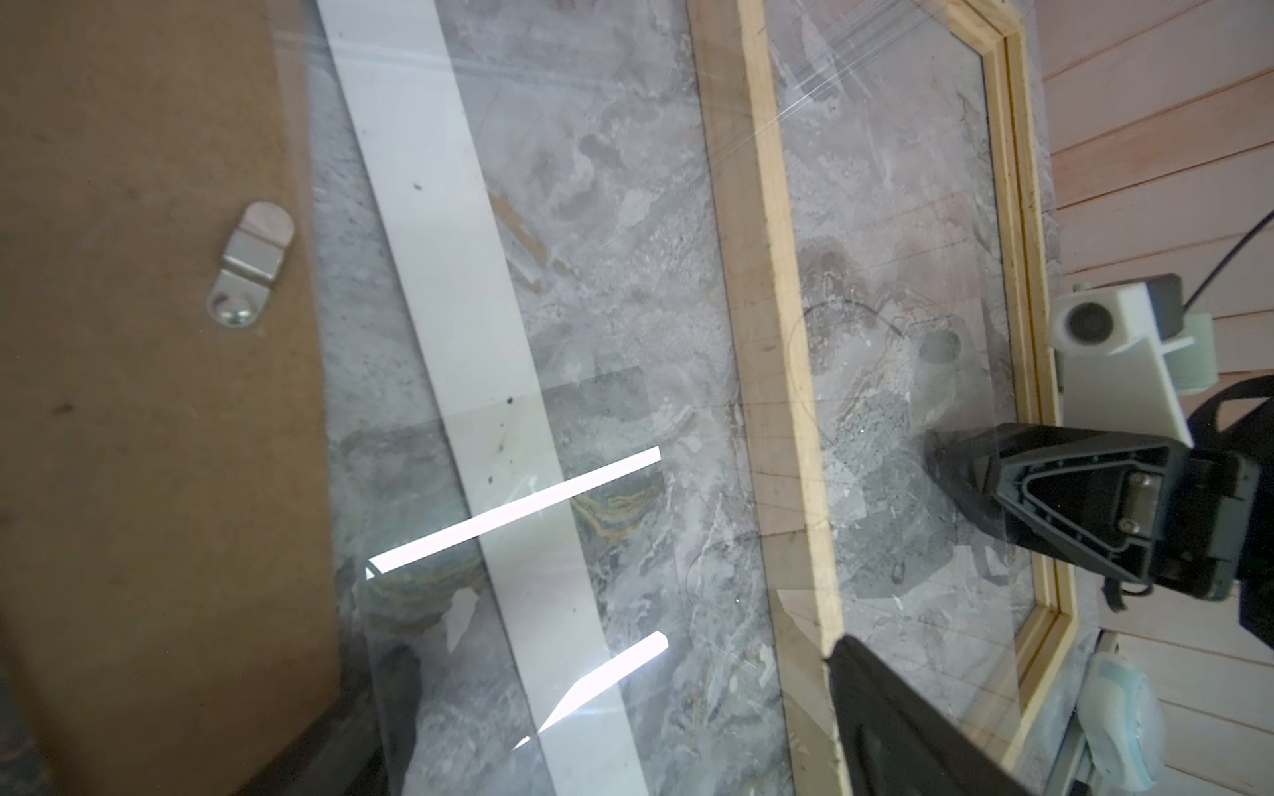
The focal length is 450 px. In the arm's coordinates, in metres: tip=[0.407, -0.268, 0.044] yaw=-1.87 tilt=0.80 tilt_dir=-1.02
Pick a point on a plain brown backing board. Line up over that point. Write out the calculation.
Plain brown backing board: pixel (170, 601)
Spot straight below the gripper: (558, 626)
Offset right in the image ~ -0.074 m
Offset up in the image ~ 0.019 m
Image right, in the arm's axes = (cos(yaw), sin(yaw)) = (cos(-1.87), sin(-1.87)) = (-0.295, -0.956)
Image up, in the arm's axes = (-sin(yaw), cos(yaw)) = (0.956, -0.295)
Move = offset right * image right + offset up * image up = -0.074 * (-0.295, -0.956) + 0.019 * (0.956, -0.295) = (0.040, 0.065) m
Target = tip + move = (0.407, -0.268) + (0.040, 0.065) = (0.447, -0.203) m
Distance to move = sqrt(0.040**2 + 0.065**2) = 0.076 m
Already lined up (within 0.02 m)? 0.076 >= 0.02, so no
